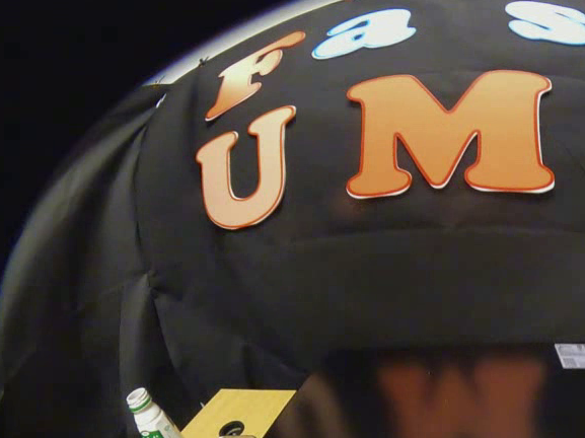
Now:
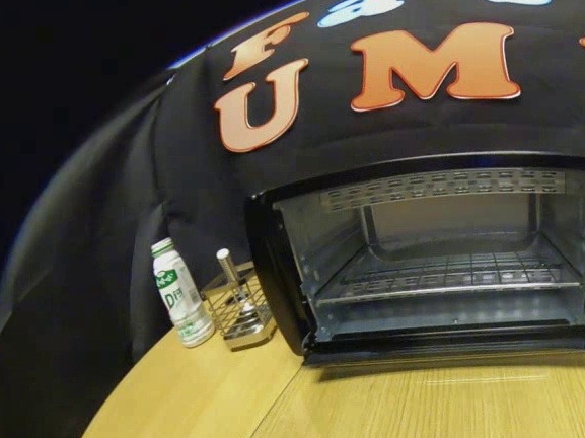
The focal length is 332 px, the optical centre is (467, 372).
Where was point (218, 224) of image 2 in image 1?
[209, 308]
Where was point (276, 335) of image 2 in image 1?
out of view
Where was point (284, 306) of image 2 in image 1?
out of view
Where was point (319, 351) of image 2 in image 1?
out of view
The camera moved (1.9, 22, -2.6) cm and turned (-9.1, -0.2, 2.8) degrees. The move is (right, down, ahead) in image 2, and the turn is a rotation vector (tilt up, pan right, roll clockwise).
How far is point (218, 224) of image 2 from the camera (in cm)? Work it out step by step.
In image 1: (209, 308)
Lens distortion: too large to triangulate
Estimated depth ~ 64.0 cm
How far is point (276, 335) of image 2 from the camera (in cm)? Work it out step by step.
In image 1: out of view, so can't triangulate
Estimated depth ~ 37.9 cm
